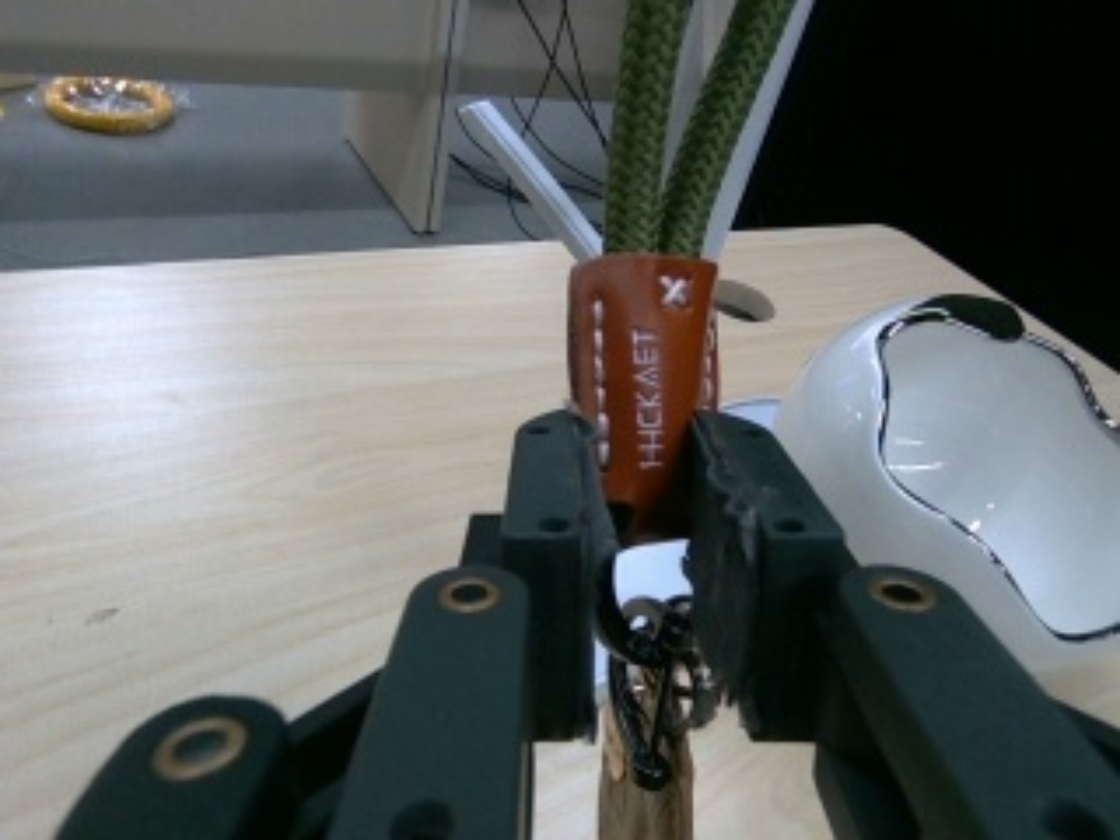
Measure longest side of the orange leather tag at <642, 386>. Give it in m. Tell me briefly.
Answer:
I make the orange leather tag at <642, 386> about 0.036m.
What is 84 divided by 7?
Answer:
84 divided by 7 is 12.
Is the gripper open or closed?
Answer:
The gripper is partly open, with a gap between its fingers.
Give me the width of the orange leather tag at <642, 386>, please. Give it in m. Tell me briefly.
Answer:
Around 0.021m across.
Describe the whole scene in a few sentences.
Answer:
A dark two-fingered gripper reaches over a light wooden table, with a brown leather piece and two green braided cords between and beyond its fingers. A glossy white bowl-like object with a wavy, dark-edged opening sits on the right. Behind the table there is a grey floor with a yellow ring-shaped item and some black cables.
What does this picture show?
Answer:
It shows a dark robot gripper at a brown leather piece with green braided cords, above a wooden table with a shiny white bowl-like object on it.
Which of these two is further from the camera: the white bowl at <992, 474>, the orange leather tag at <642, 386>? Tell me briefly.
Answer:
The white bowl is the farther one.
